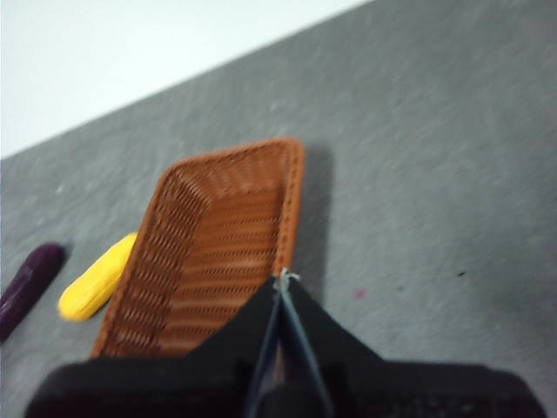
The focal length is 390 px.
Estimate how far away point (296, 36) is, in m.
0.681
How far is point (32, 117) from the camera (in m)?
0.791
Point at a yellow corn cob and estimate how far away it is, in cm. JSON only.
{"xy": [90, 291], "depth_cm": 46.1}
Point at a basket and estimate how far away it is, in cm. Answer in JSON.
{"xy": [218, 231], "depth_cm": 46.5}
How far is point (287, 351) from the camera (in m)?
0.108
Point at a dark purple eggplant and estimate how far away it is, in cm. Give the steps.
Pixel: (43, 263)
Edge pixels: (12, 280), (38, 299)
Apparent span = √((38 − 12)² + (299 − 280)²) = 32 px
Physical span ≈ 4.1 cm
Distance = focal length × physical span ÷ apparent span = 390 × 4.1 ÷ 32 = 50.0 cm
